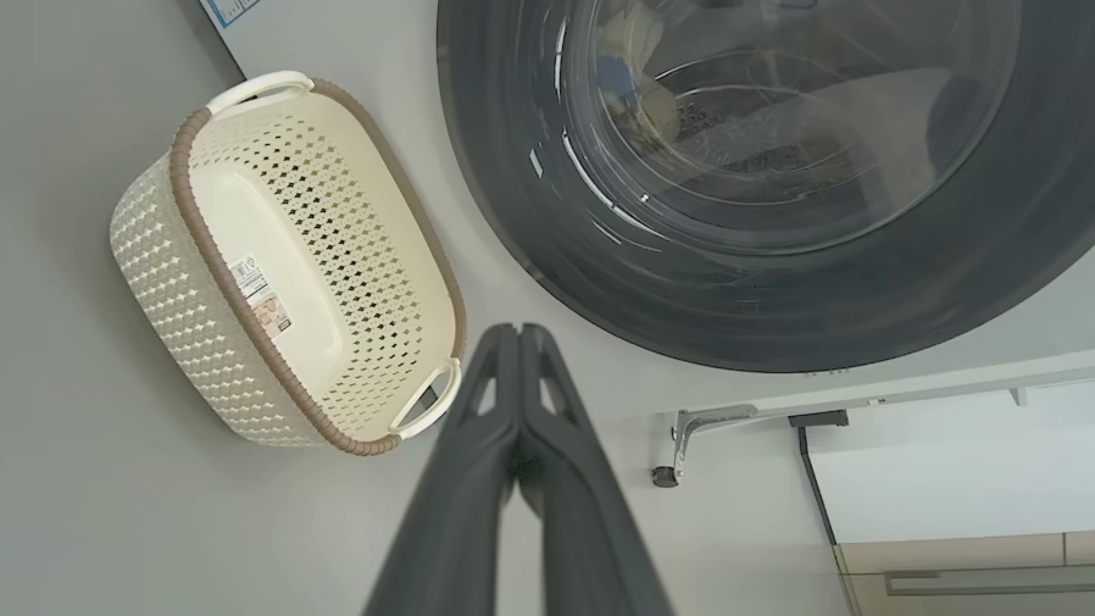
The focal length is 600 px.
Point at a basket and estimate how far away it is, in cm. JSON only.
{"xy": [279, 255], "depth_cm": 59.5}
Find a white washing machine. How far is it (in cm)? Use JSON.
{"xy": [822, 90], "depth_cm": 44.7}
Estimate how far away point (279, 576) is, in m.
0.509
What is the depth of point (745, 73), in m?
0.464
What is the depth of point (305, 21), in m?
0.533
